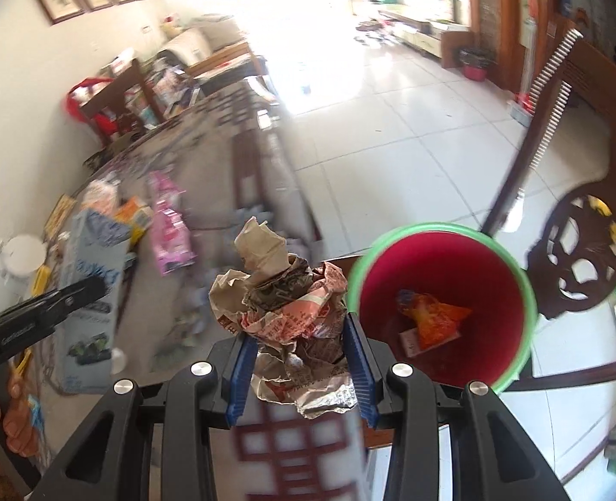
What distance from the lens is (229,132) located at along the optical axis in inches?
17.36

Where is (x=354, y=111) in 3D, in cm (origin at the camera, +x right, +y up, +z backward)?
(32.3, 94.9, -162.2)

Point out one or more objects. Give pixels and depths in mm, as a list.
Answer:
- orange wrapper (432, 315): 424 mm
- crumpled paper wad (286, 308): 102 mm

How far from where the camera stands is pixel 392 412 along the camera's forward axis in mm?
61

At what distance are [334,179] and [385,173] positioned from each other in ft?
0.89

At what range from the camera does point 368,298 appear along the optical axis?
0.36 m

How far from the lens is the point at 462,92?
58.52 inches

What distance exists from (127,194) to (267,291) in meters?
0.52

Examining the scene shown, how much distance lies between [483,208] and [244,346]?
129.5cm

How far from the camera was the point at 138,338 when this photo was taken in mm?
277

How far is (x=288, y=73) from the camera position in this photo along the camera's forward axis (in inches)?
87.55

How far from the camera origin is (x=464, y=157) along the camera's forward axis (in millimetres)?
1204

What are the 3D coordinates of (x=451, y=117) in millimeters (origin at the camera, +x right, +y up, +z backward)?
(940, 868, -1380)

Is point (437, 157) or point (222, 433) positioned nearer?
point (222, 433)

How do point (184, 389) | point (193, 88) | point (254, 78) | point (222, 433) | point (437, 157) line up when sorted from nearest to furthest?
point (184, 389), point (222, 433), point (254, 78), point (437, 157), point (193, 88)

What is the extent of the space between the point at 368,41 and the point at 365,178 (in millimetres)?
2358

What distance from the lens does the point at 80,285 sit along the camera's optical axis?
0.14 metres

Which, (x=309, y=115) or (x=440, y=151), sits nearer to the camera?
(x=440, y=151)
